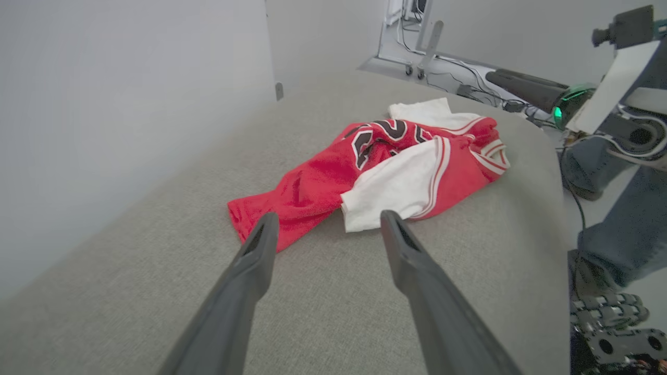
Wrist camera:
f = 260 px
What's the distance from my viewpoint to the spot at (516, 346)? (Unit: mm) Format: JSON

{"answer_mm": 233}

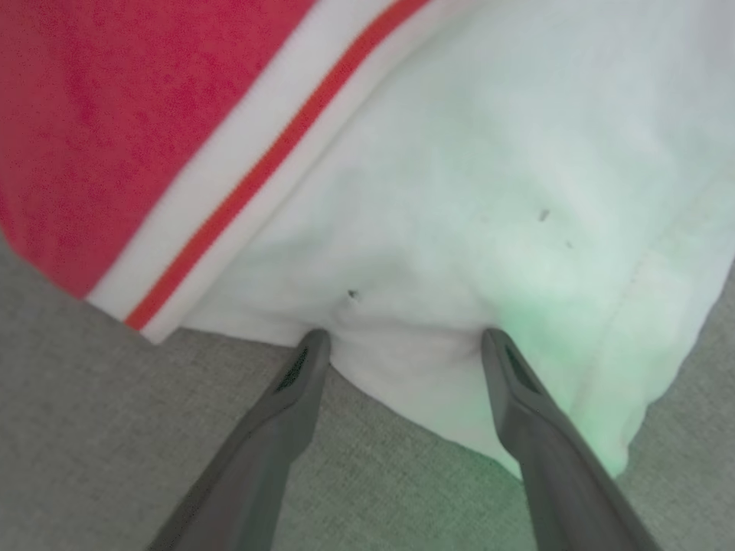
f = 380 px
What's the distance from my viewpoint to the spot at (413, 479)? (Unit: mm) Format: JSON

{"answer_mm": 104}

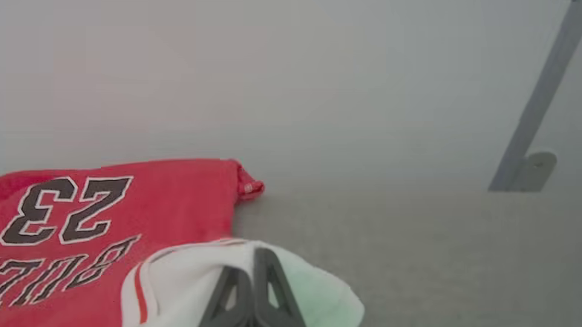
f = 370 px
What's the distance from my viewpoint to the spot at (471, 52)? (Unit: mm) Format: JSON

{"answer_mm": 380}

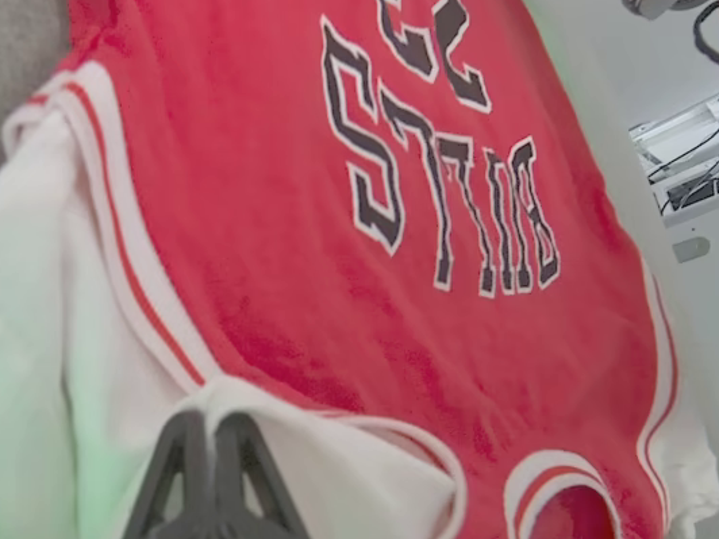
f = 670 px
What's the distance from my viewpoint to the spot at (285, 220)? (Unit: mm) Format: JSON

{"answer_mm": 163}

